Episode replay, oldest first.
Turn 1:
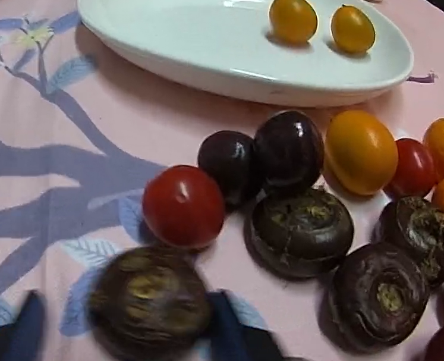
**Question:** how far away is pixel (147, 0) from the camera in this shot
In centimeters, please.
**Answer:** Its depth is about 28.9cm.

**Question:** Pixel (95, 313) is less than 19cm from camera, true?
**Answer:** Yes.

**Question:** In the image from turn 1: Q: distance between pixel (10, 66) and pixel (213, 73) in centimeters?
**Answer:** Straight line: 15.4cm.

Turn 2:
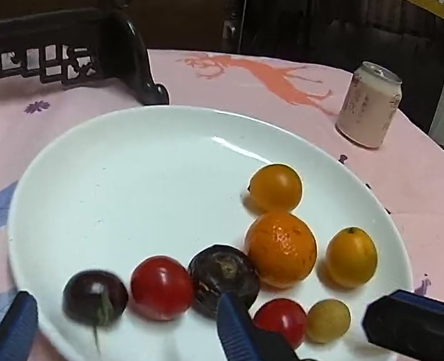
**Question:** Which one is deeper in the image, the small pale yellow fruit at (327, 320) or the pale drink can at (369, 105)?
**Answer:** Probably the pale drink can.

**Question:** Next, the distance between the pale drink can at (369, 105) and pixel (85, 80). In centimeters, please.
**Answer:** Straight line: 32.2cm.

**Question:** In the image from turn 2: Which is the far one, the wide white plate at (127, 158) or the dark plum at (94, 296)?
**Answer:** That's the wide white plate.

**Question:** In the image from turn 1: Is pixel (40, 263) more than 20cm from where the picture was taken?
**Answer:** No.

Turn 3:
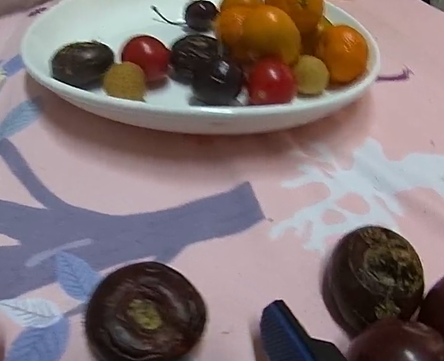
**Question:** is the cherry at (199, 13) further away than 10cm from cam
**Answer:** Yes.

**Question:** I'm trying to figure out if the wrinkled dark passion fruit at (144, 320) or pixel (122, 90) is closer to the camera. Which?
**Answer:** It's the wrinkled dark passion fruit at (144, 320).

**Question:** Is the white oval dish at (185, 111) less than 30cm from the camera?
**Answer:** Yes.

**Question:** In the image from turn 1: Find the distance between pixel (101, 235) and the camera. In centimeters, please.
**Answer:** I'd estimate 13.9cm.

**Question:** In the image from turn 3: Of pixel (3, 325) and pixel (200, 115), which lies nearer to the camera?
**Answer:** Looks like pixel (3, 325).

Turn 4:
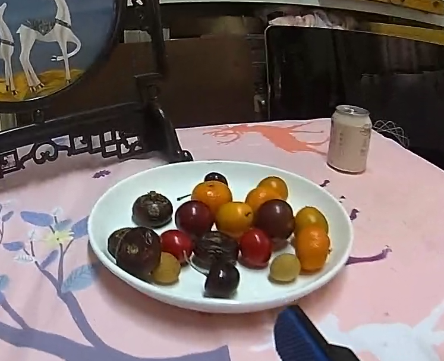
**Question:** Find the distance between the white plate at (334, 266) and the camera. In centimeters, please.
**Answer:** The white plate at (334, 266) sits about 28.0cm away.

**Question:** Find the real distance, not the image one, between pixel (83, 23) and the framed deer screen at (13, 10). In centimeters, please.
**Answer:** About 10.0cm, straight-line.

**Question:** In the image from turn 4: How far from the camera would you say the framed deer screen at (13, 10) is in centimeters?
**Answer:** Estimated at 37.4cm.

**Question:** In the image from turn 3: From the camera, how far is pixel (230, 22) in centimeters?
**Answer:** Its depth is about 22.8cm.

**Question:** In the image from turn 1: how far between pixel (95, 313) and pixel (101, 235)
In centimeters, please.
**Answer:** 4.0cm or so.

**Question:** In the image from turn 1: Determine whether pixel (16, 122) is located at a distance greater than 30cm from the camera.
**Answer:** No.

